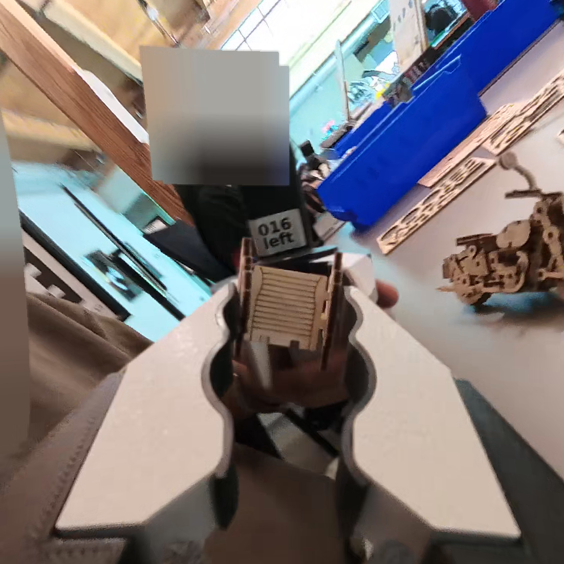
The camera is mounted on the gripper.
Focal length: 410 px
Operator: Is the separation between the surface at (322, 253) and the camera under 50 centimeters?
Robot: Yes
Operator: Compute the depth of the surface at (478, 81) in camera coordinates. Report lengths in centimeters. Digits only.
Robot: 93.7
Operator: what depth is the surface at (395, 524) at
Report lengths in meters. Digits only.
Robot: 0.063
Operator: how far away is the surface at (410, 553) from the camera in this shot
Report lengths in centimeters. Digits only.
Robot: 6.0
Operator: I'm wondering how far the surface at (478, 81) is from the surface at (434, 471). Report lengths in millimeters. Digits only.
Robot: 1061
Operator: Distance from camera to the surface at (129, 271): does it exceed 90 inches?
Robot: No
